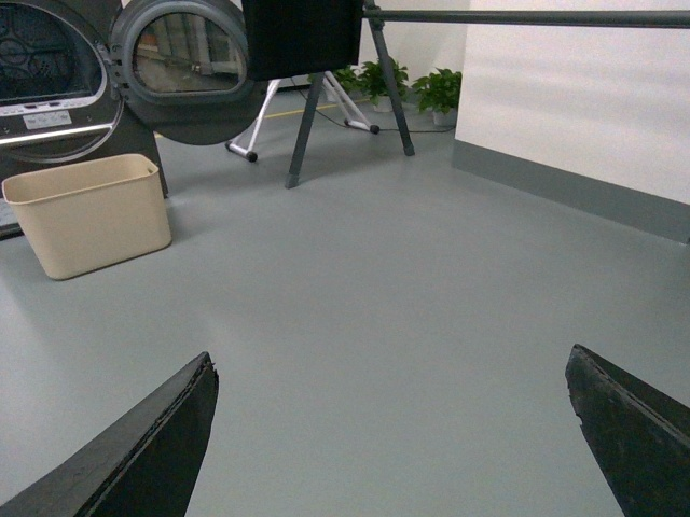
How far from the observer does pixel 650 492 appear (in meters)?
0.076

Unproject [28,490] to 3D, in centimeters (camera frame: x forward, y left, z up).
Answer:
(6.3, 4.7, -3.3)

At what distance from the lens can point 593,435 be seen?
8.9 centimetres

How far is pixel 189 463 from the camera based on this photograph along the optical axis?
3.11 inches

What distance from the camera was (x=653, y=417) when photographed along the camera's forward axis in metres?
0.074

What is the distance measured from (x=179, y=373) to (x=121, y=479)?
27 millimetres

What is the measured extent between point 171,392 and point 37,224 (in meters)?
1.200

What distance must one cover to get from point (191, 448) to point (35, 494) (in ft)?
0.078

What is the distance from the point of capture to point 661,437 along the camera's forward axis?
0.236ft

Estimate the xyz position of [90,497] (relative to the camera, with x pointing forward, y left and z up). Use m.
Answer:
(0.061, 0.037, -0.033)

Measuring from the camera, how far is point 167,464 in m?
0.076

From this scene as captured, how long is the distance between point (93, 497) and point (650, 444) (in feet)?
0.297

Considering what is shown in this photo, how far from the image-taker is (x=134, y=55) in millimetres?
1258

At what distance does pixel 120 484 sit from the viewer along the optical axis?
0.211 ft

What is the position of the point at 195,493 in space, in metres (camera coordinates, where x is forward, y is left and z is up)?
(0.082, 0.029, -0.044)

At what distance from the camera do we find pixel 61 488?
6.4cm
